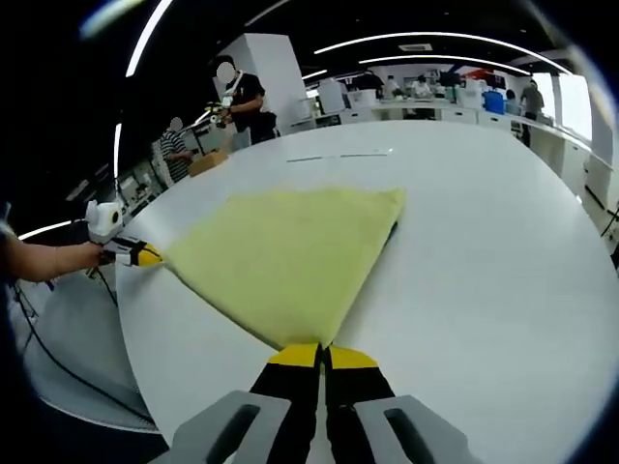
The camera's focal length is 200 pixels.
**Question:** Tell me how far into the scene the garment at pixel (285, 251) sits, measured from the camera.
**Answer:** Roughly 21.2 cm

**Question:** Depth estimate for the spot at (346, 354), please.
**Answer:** Roughly 9.5 cm

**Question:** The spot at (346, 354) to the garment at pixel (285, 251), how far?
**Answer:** Roughly 13.7 cm

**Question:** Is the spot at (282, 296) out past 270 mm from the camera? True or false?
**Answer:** False

